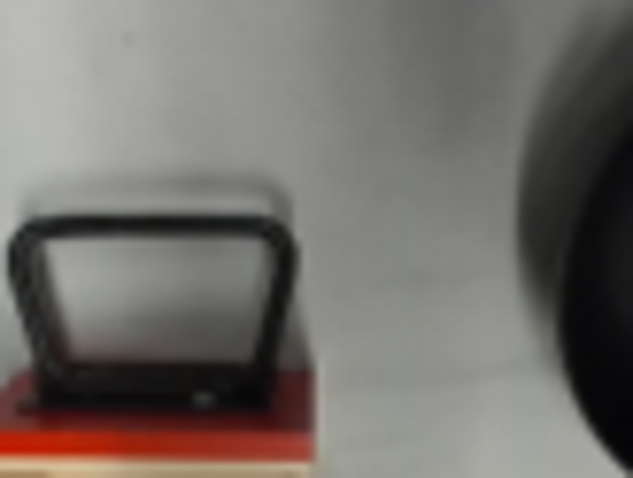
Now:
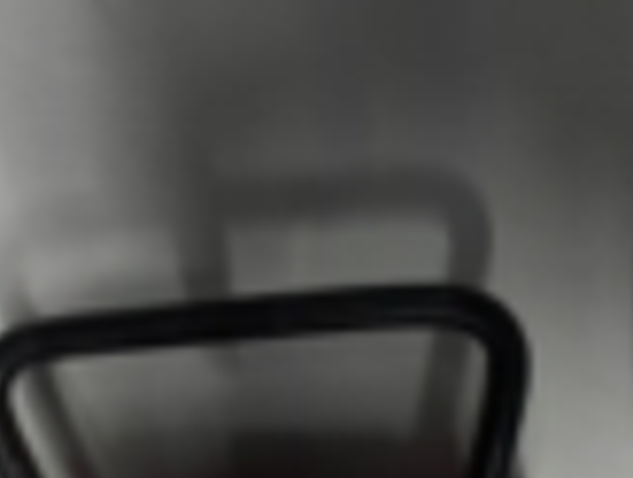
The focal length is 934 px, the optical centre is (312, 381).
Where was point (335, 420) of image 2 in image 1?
[203, 297]
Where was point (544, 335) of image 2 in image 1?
[318, 252]
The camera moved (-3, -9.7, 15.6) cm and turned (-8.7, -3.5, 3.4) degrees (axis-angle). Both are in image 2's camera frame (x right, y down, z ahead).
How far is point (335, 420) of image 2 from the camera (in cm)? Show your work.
In image 1: (203, 297)
Lens distortion: small
Corrected for the turn = (203, 297) rotated by (8.7, 3.5, -3.4) degrees = (249, 157)
Shift in y = 157 - 420 = -263 px
Pixels from centre = 157 - 381 = -224 px
Depth = (focal length * move down - pixels from centre * move ahead) / shift = (934 * (-9.7) - (-224) * 15.6) / (-263) = (-9059.8 - (-3494.4)) / (-263) = -5565.4 / (-263) = 21.2 cm
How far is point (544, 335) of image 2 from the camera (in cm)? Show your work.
In image 1: (318, 252)
Lens distortion: small
Corrected for the turn = (318, 252) rotated by (8.7, 3.5, -3.4) degrees = (364, 101)
Shift in y = 101 - 335 = -234 px
Pixels from centre = 101 - 381 = -280 px
Depth = (focal length * move down - pixels from centre * move ahead) / shift = (934 * (-9.7) - (-280) * 15.6) / (-234) = (-9059.8 - (-4368)) / (-234) = -4691.8 / (-234) = 20.1 cm
